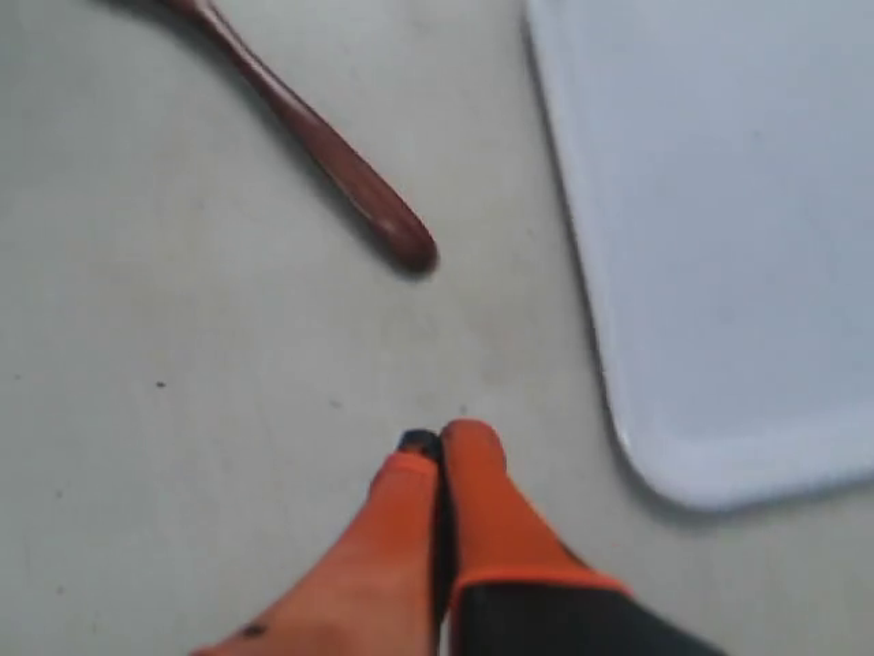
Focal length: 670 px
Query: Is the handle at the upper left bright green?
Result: No, it's reddish-brown.
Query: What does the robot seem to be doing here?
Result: The gripper seems to be getting ready to pick up something from the table, though its exact goal isn't clear.
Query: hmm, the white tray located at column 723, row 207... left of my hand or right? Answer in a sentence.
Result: The answer is right.
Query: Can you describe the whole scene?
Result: An orange and black gripper is reaching over a pale surface marked with a few dark specks. A reddish-brown utensil handle lies toward the upper left, and a white tray with rounded corners sits on the right.
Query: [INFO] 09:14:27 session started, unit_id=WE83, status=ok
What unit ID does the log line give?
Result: WE83
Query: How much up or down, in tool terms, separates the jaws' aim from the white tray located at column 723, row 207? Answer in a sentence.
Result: Jog 21 mm up.
